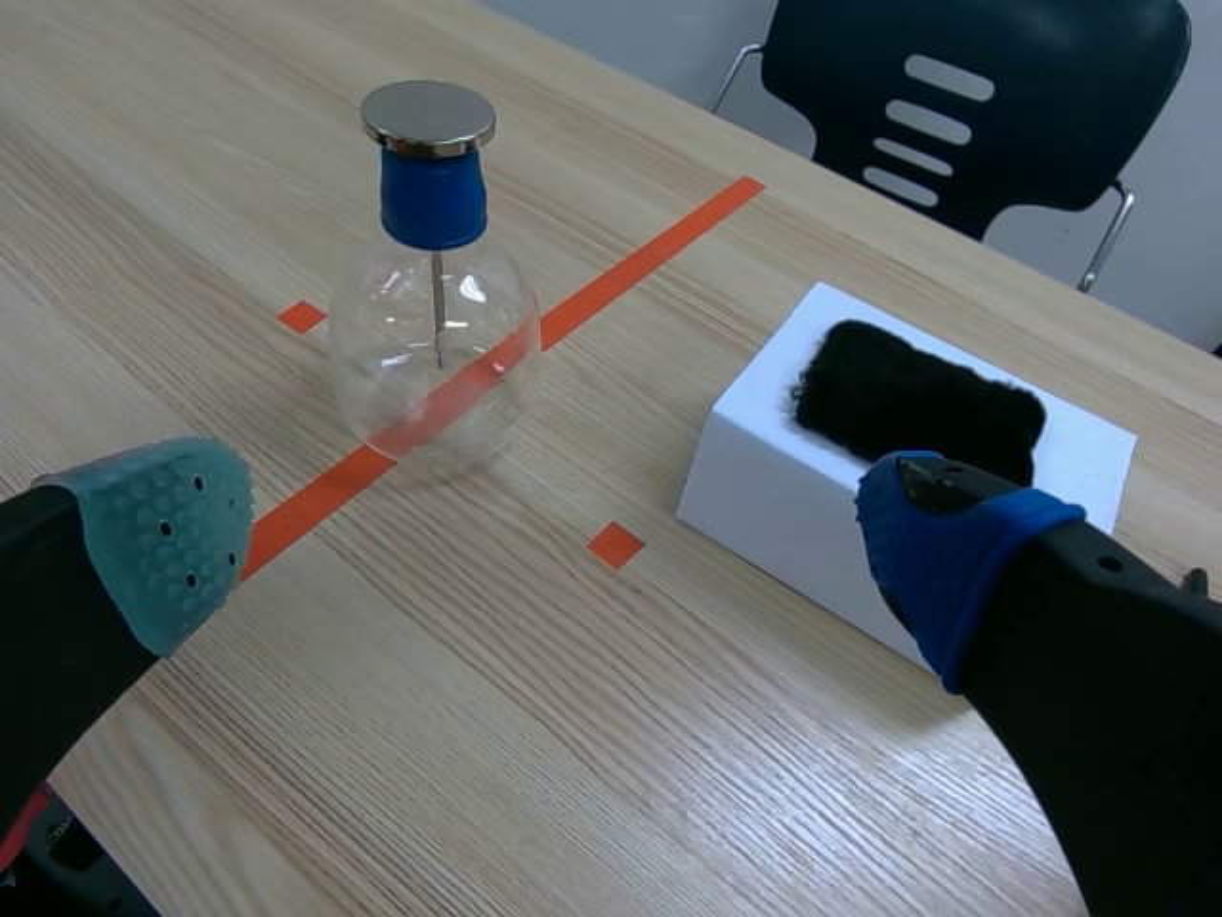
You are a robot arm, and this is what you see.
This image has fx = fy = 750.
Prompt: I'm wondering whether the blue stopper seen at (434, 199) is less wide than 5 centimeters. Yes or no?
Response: Yes.

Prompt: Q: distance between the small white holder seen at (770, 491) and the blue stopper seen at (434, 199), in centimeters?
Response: approx 17.0 centimeters

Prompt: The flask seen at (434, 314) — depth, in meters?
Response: Depth: 0.292 meters.

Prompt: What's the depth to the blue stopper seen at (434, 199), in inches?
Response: 10.6 inches.

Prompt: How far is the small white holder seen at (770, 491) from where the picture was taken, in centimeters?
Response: 30.3 centimeters from the camera.

